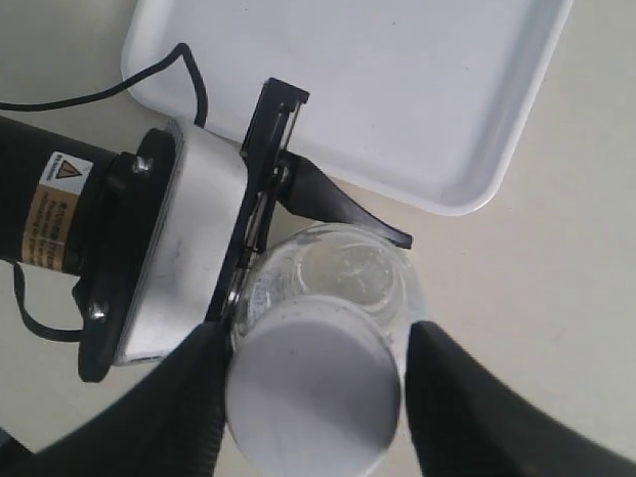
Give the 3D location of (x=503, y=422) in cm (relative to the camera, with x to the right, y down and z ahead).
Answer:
(2.8, 2.7, 7.8)

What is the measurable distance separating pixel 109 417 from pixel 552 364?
0.316 meters

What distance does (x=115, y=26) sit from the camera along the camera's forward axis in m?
0.348

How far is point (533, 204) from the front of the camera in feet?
1.063

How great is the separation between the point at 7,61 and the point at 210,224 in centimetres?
31.0

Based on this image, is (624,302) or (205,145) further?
(624,302)

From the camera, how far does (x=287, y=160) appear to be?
0.736 ft

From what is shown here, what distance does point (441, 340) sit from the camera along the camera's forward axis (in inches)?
4.18

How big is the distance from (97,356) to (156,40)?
265 millimetres

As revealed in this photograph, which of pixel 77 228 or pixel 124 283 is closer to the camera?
pixel 124 283

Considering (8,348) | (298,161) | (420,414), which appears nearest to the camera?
(420,414)

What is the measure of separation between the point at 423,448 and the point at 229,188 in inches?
3.38

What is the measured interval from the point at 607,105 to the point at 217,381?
310 mm

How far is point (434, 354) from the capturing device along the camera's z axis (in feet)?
0.327

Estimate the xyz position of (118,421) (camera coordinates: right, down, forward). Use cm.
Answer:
(-3.0, 2.7, 7.7)

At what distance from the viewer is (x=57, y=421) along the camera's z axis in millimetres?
376

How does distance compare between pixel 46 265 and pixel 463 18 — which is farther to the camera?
pixel 463 18

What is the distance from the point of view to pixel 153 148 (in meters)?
0.146

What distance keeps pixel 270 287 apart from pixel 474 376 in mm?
94

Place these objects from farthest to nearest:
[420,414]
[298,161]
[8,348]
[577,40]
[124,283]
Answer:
[8,348] → [577,40] → [298,161] → [124,283] → [420,414]

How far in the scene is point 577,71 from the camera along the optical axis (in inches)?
12.44

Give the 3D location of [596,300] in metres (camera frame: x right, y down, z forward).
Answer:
(0.175, 0.039, 0.325)

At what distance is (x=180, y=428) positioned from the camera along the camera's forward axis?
0.084 m
